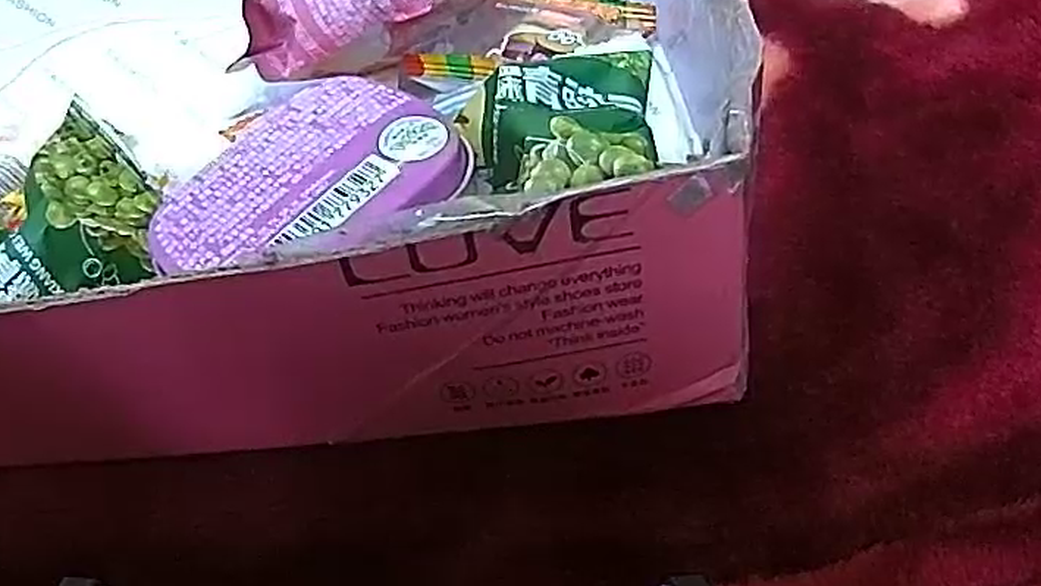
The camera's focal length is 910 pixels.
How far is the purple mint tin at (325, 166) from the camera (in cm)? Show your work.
Actual size ≈ 5.8 cm
Edge pixels: (151, 253), (433, 114)
Size in pixels = √((433 − 151)² + (253 − 114)²) = 314 px
Depth = focal length × actual size / size in pixels = 910 × 5.8 / 314 = 16.8 cm
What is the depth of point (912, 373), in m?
0.14
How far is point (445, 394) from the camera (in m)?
0.15
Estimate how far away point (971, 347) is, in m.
0.14
